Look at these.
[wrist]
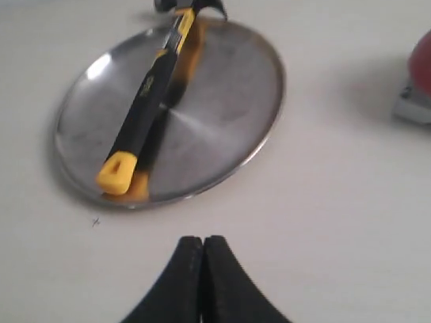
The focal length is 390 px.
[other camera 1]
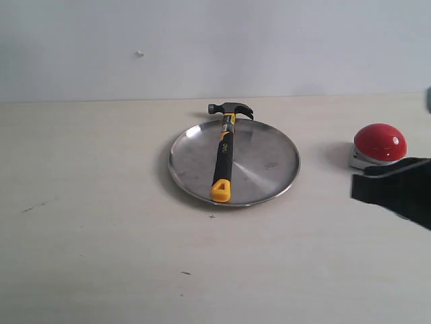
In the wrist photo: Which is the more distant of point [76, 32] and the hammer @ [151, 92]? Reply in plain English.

The more distant is point [76, 32].

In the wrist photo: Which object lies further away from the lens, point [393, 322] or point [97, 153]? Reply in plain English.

Farther: point [97, 153]

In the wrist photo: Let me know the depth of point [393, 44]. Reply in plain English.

Approximately 42.7 centimeters.

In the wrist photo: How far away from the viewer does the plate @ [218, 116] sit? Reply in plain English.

About 41.6 centimeters.

